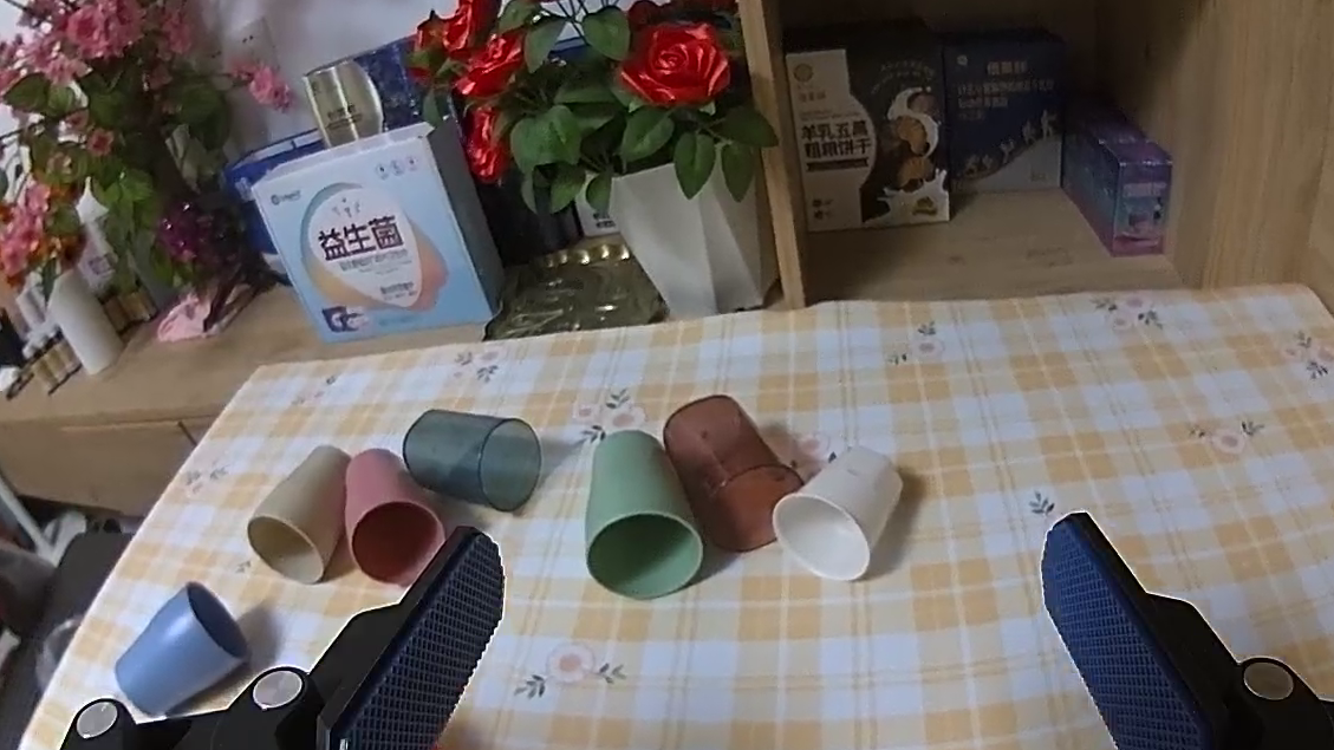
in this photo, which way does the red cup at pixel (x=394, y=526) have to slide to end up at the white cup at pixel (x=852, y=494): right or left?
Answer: right
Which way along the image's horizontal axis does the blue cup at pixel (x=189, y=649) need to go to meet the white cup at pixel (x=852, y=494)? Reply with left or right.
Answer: right
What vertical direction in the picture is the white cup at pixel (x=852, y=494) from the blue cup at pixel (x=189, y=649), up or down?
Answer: up
